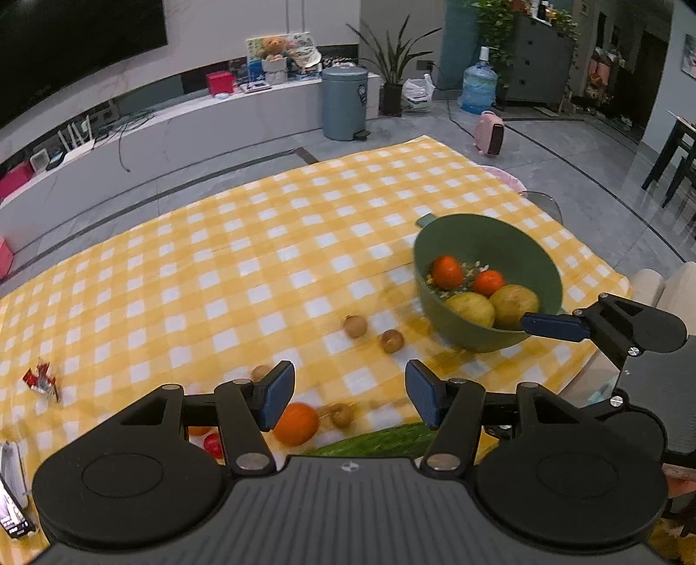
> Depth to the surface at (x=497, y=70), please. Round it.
204 centimetres.
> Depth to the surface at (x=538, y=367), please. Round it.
35 centimetres.
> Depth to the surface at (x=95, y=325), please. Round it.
38 centimetres.
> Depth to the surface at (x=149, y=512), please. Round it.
4 centimetres.
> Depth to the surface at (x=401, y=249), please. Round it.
49 centimetres.
